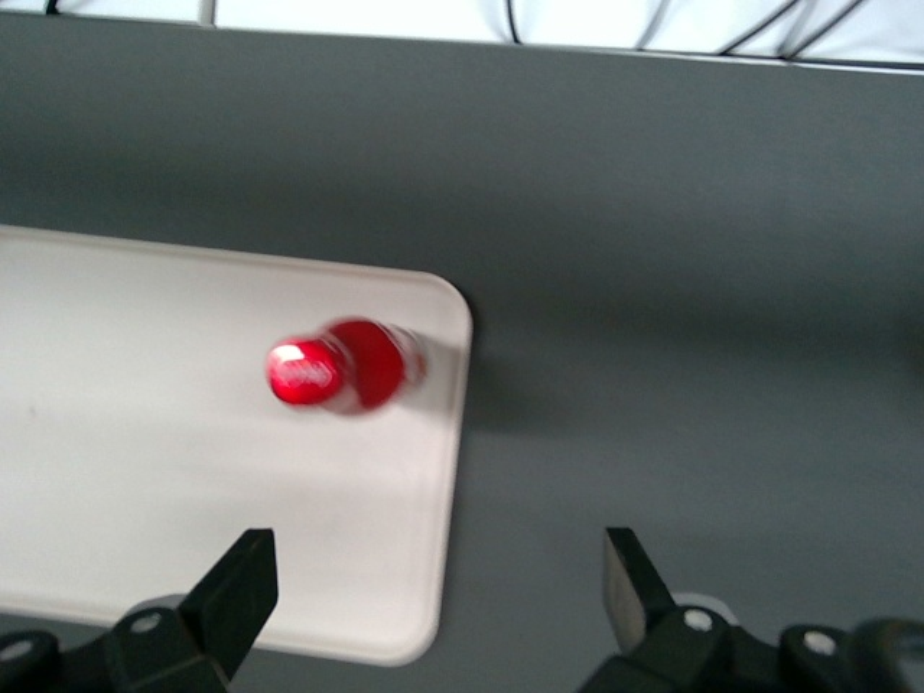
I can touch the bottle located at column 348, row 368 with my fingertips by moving 39 mm left, 35 mm up and 76 mm forward.
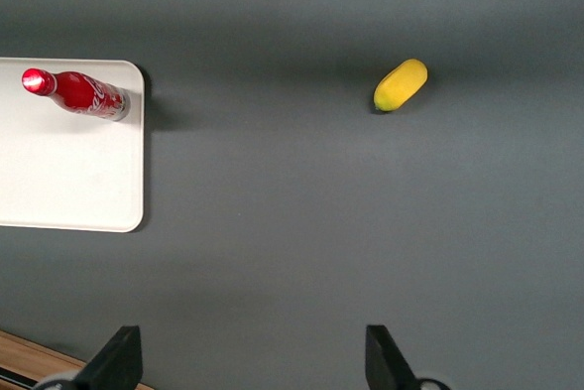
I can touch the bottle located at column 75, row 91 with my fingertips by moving 231 mm left, 145 mm up and 324 mm forward.
